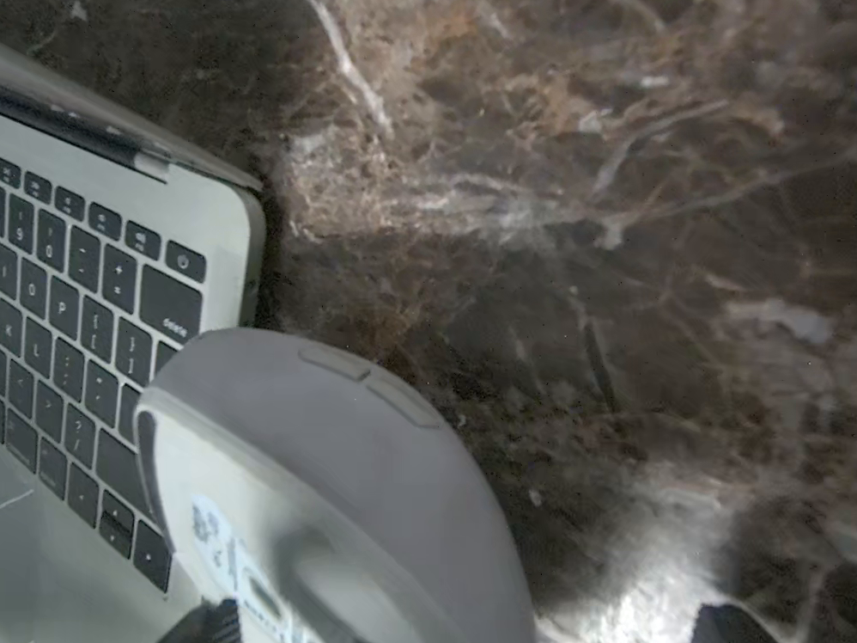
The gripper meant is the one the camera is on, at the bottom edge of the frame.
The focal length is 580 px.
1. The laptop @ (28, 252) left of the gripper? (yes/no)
Yes.
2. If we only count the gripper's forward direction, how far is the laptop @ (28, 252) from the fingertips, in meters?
The axial distance from the jaws to the laptop @ (28, 252) is 0.117 meters.
